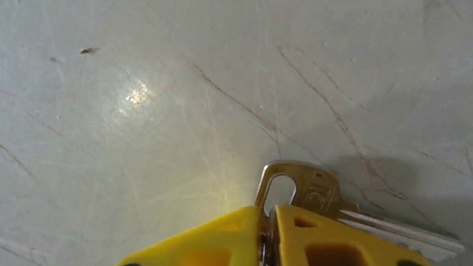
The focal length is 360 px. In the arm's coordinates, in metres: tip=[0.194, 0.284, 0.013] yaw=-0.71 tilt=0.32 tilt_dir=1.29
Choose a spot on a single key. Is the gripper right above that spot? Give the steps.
Single key: at (316, 191)
Spot straight below the gripper: (269, 219)
Error right in the picture ≈ 0.012 m
Error up in the picture ≈ 0.009 m
Picture right, in the arm's axes = (cos(yaw), sin(yaw)) = (cos(-0.71), sin(-0.71)) = (0.758, -0.652)
Picture up, in the arm's axes = (-sin(yaw), cos(yaw)) = (0.652, 0.758)
Move = error right × picture right + error up × picture up = 0.012 × (0.758, -0.652) + 0.009 × (0.652, 0.758) = (0.015, -0.001) m
Goal = tip + move = (0.194, 0.284) + (0.015, -0.001) = (0.209, 0.283) m
Distance to move = √(0.015² + (-0.001)²) = 0.015 m
Lined up (within 0.02 m)? 0.015 < 0.02, so yes
